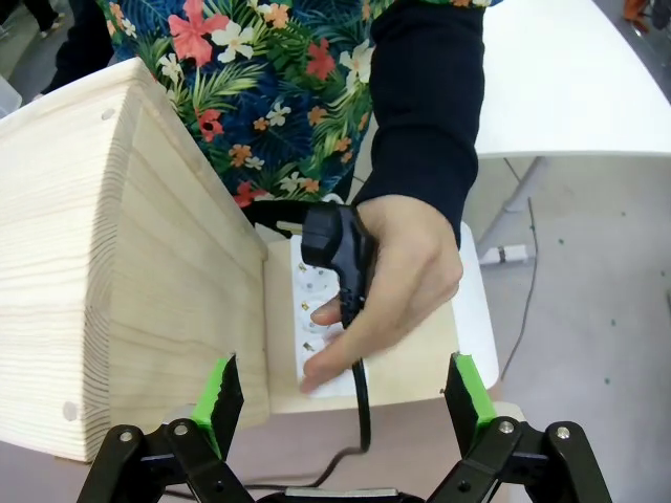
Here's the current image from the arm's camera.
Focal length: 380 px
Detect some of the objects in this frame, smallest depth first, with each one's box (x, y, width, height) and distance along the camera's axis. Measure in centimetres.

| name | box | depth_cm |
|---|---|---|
| wooden box | [0, 60, 457, 401] | 16.1 |
| white power strip | [290, 235, 65, 163] | 38.6 |
| white table | [452, 222, 47, 167] | 39.2 |
| white table | [476, 0, 195, 257] | 58.4 |

